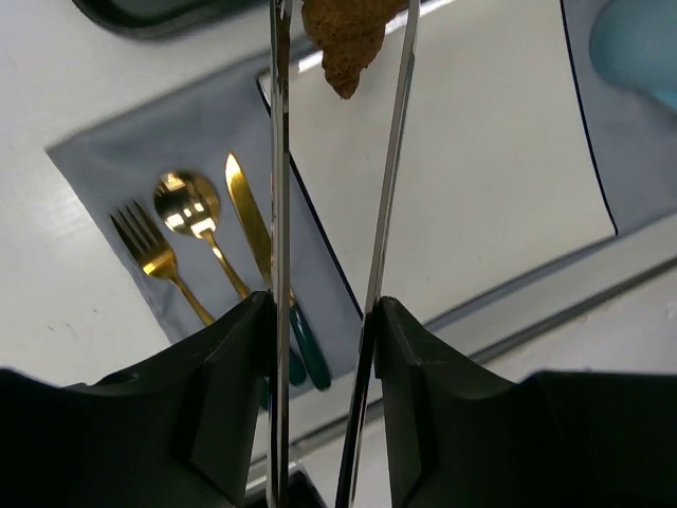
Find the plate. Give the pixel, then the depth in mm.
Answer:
[475,159], 307 mm

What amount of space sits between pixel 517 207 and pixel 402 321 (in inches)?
9.65

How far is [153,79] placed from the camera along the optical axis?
0.264 metres

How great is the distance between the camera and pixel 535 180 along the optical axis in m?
0.316

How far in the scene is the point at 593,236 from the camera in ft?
1.081

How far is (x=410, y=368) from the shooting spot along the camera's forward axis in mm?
83

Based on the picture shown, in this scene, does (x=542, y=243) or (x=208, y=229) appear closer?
(x=208, y=229)

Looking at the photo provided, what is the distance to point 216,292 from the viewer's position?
0.304 m

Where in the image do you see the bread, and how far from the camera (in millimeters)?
[345, 38], 206 millimeters

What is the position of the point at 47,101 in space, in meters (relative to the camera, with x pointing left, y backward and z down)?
(0.182, -0.257, -0.098)

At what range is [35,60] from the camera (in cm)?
25.0

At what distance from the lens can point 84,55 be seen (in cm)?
25.4

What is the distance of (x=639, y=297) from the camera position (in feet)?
1.233

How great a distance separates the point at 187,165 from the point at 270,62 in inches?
3.37

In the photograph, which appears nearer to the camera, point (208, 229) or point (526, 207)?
point (208, 229)

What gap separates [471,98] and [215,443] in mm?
282

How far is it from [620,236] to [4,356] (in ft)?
1.618

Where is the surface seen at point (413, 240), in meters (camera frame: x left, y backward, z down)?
(-0.056, -0.314, -0.013)

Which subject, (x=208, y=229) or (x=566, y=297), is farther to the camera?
(x=566, y=297)
